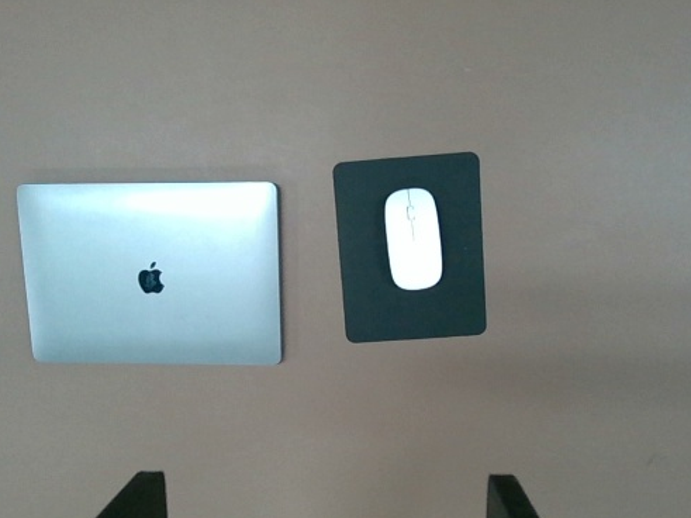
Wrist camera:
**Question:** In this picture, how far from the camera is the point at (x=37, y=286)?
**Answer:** Approx. 65.4 cm

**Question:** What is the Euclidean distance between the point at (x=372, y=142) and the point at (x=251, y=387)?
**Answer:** Approx. 32.1 cm

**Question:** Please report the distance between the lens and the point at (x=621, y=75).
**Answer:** Approx. 59.8 cm

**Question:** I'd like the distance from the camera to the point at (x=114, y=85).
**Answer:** Approx. 63.3 cm

